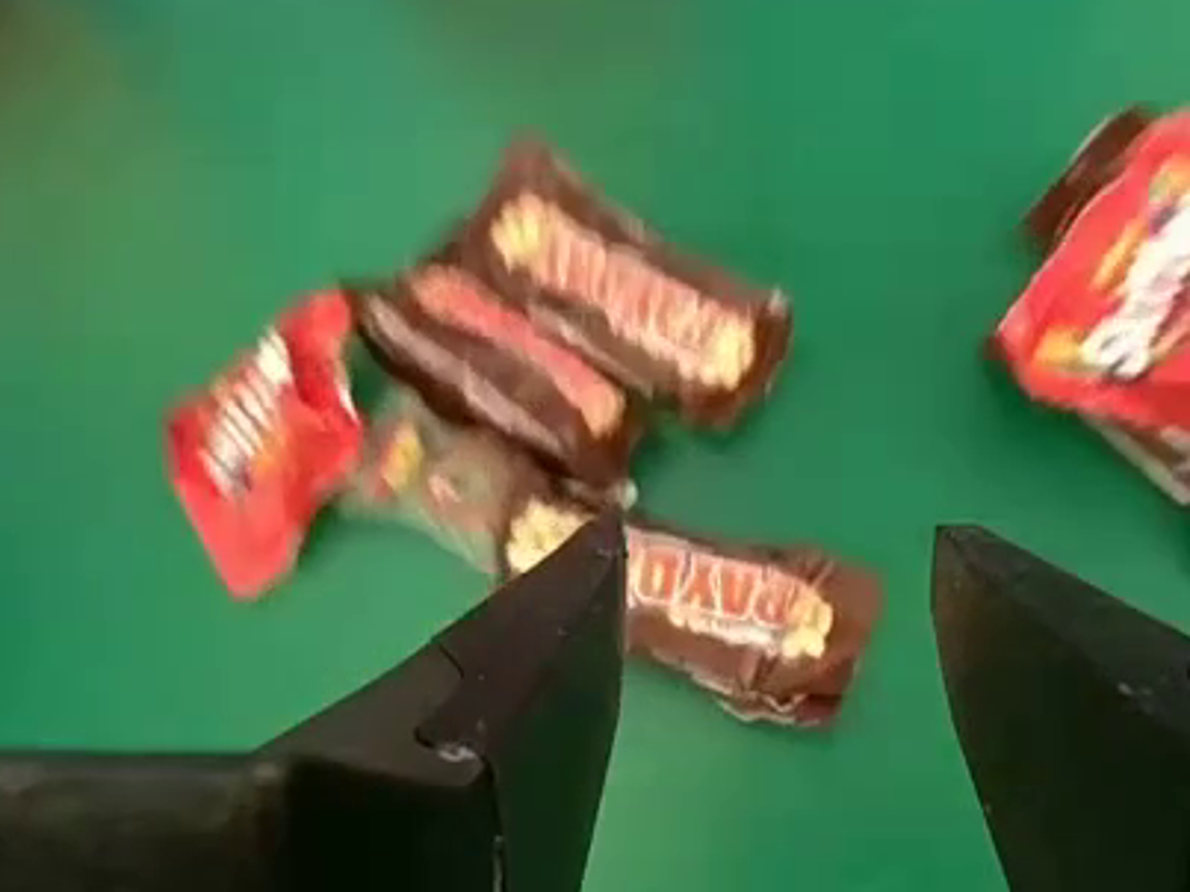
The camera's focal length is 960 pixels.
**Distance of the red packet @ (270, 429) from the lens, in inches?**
9.9 inches.

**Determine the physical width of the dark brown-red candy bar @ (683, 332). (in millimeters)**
38 millimeters.

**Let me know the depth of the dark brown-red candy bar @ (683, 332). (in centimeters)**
25.5 centimeters.

